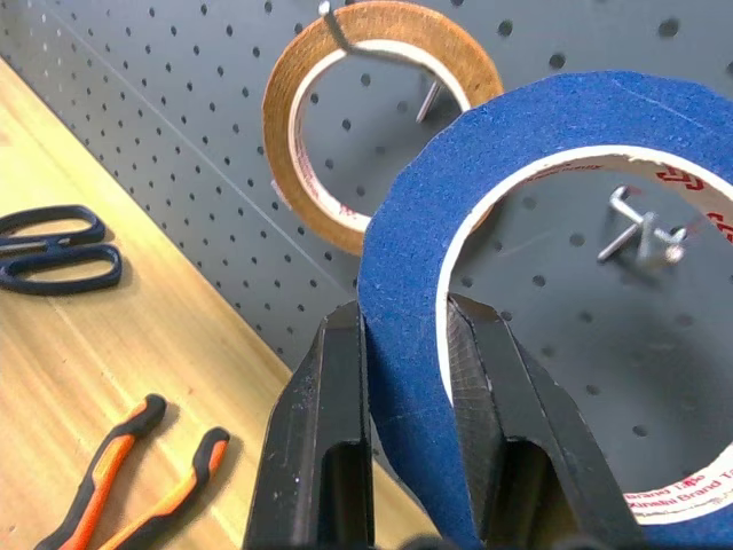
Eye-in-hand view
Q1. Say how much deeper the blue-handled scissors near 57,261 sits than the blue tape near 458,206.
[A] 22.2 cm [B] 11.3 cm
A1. [A] 22.2 cm

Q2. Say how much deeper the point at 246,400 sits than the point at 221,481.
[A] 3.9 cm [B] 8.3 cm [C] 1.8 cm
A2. [A] 3.9 cm

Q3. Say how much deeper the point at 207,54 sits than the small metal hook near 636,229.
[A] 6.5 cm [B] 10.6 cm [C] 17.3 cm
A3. [B] 10.6 cm

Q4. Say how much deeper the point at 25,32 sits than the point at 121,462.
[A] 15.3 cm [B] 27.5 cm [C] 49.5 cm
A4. [A] 15.3 cm

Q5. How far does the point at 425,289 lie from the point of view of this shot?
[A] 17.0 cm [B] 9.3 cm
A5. [B] 9.3 cm

